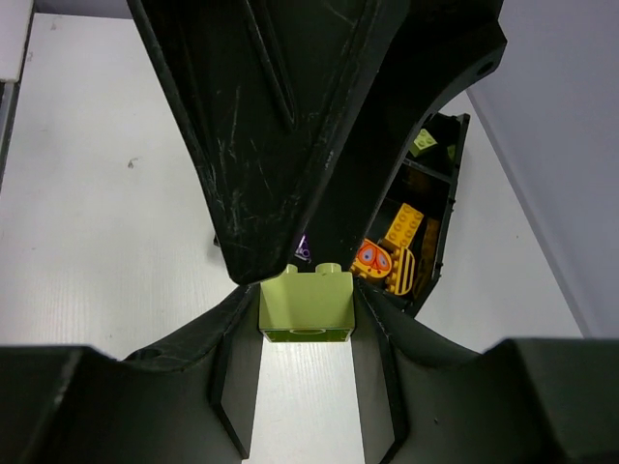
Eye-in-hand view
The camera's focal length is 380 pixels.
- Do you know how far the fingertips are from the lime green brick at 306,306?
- 2.2 centimeters
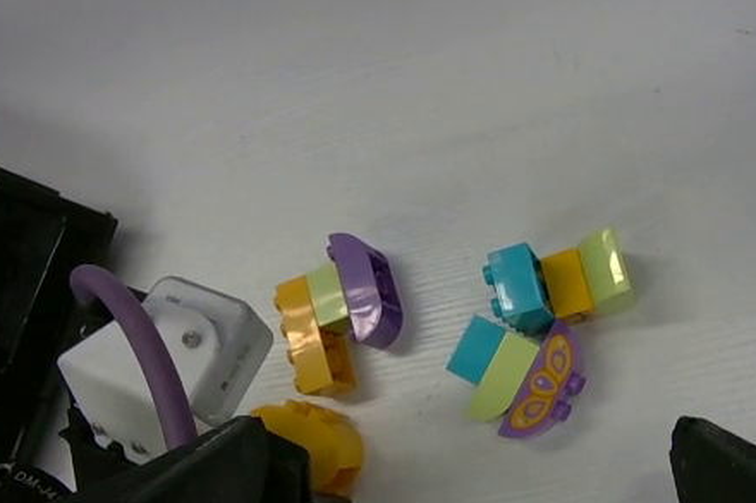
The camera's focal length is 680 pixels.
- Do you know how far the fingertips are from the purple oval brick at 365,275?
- 22.3 centimeters
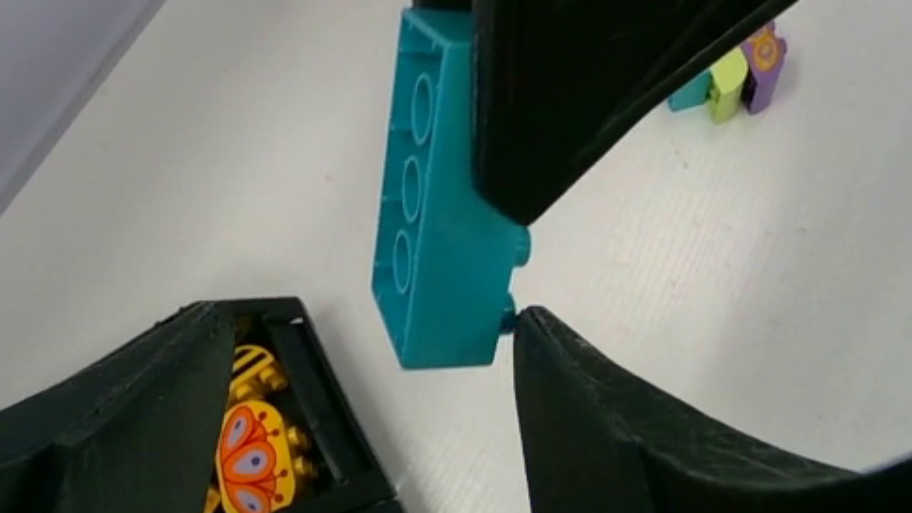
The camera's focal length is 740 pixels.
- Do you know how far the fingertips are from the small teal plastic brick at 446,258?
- 2.7 centimeters
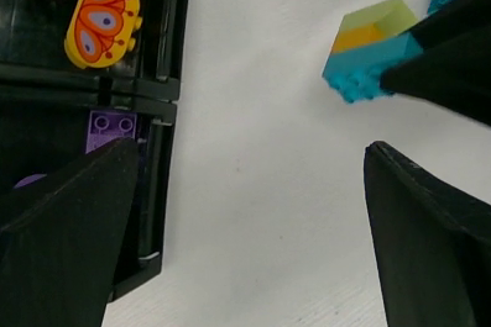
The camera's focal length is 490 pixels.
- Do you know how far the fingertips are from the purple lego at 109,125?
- 20.8 centimeters
